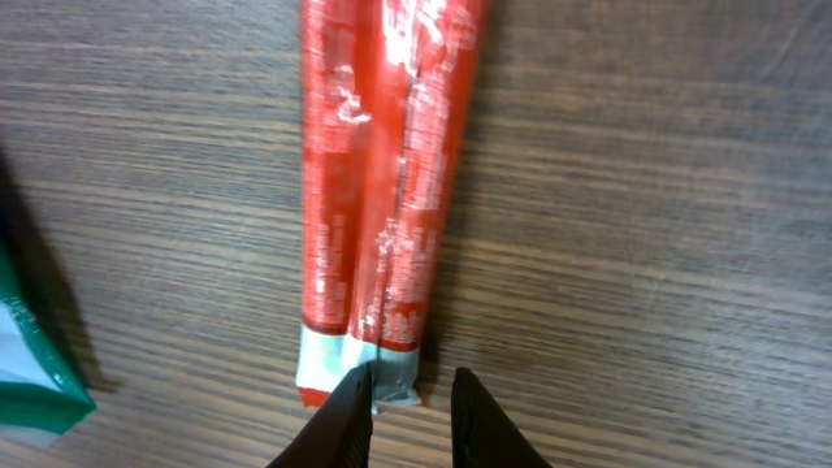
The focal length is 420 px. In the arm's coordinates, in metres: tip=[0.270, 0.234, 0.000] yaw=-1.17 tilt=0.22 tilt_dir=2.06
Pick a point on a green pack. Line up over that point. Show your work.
Green pack: pixel (44, 398)
Spot straight below the gripper: (414, 377)
Error right in the image ≈ -0.130 m
Error up in the image ≈ -0.041 m
Image right, in the arm's axes = (cos(yaw), sin(yaw)) = (cos(-1.17), sin(-1.17)) = (0.390, -0.921)
Image up, in the arm's axes = (-sin(yaw), cos(yaw)) = (0.921, 0.390)
Move = error right · image right + error up · image up = -0.130 · (0.390, -0.921) + (-0.041) · (0.921, 0.390) = (-0.088, 0.104) m
Target = tip + move = (0.270, 0.234) + (-0.088, 0.104) = (0.182, 0.338) m
Length of the move = √((-0.088)² + 0.104²) = 0.136 m
Lined up to begin with (within 0.02 m)? 0.136 ≥ 0.02, so no
